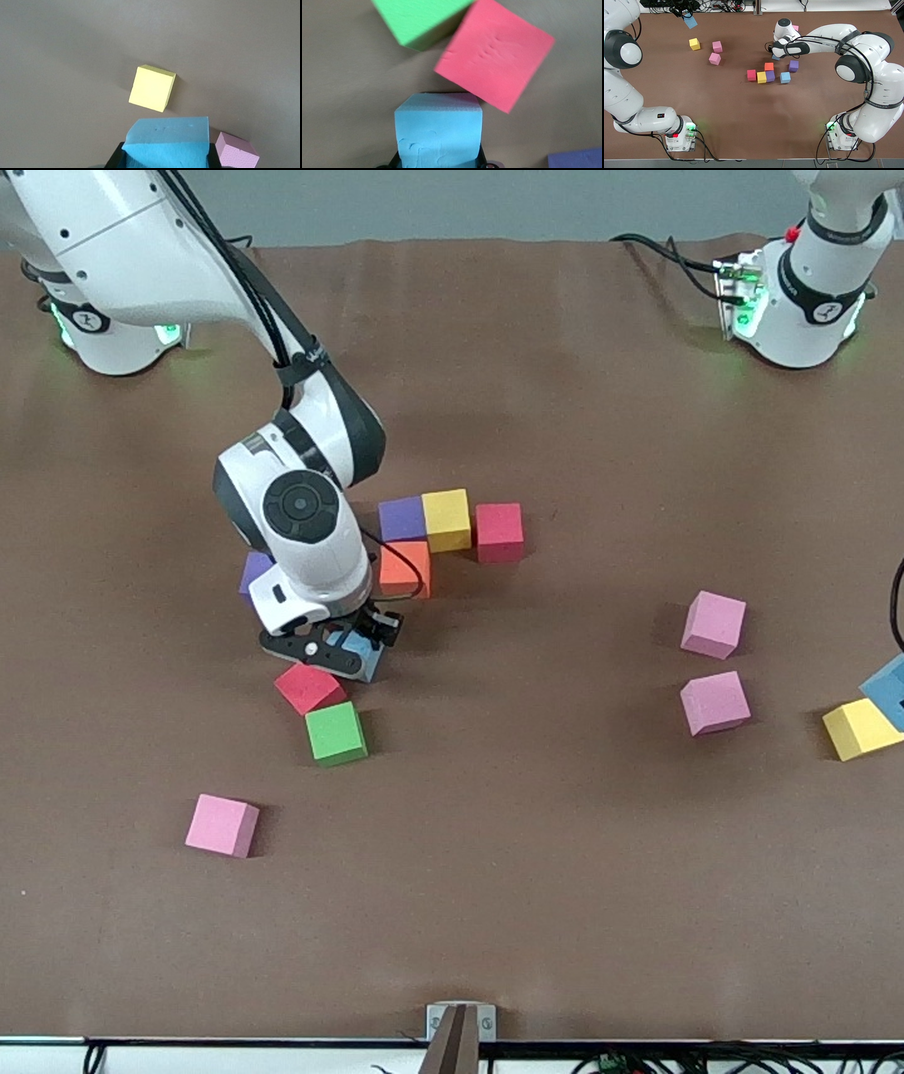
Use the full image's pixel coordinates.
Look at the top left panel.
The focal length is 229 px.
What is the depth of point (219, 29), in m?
0.418
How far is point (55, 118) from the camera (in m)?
0.457
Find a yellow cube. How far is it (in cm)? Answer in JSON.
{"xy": [153, 87], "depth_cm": 37.7}
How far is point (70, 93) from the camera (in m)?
0.450
